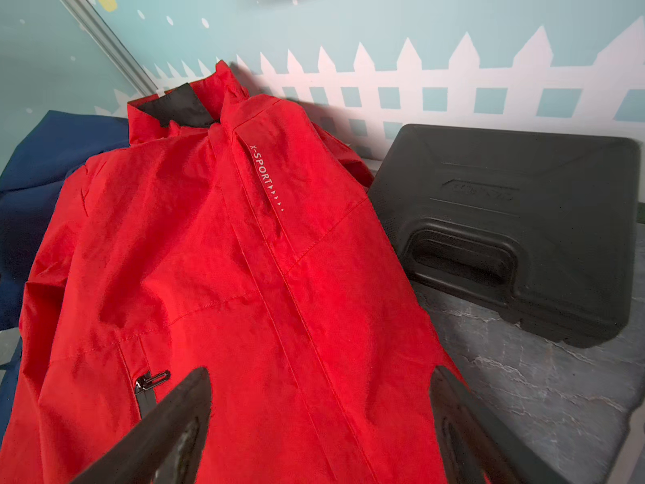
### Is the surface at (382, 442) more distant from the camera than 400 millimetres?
no

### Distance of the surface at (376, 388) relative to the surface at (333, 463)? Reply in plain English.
Just about 60 millimetres.

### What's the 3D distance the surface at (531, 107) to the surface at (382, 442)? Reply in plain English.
It's about 344 millimetres.

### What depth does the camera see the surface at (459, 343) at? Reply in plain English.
Its depth is about 273 millimetres.

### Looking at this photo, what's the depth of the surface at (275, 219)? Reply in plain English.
Somewhere near 280 millimetres.

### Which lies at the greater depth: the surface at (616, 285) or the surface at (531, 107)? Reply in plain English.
The surface at (531, 107) is the farther one.

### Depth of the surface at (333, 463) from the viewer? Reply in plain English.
It's roughly 209 millimetres from the lens.

